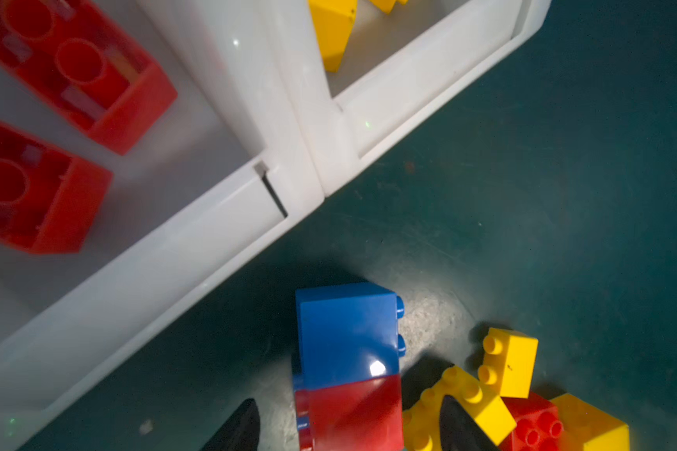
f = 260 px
> Turn the image a quarter turn counterclockwise. Which of the red lego at (351,433) or the blue lego at (351,345) would then be further right?
[A] the blue lego
[B] the red lego
[B] the red lego
> If the photo were a map with north at the top, would the blue lego at (351,345) be north of the red lego at (351,433)?
[A] yes
[B] no
[A] yes
> From this camera angle, which side of the yellow lego at (505,373) should you avoid searching to find the blue lego at (351,345): right or left?
[A] left
[B] right
[B] right
> After swapping the positions of the yellow lego at (505,373) and the red lego at (351,433) in an editor, which side of the yellow lego at (505,373) is the red lego at (351,433) on, right or left?
[A] left
[B] right
[B] right
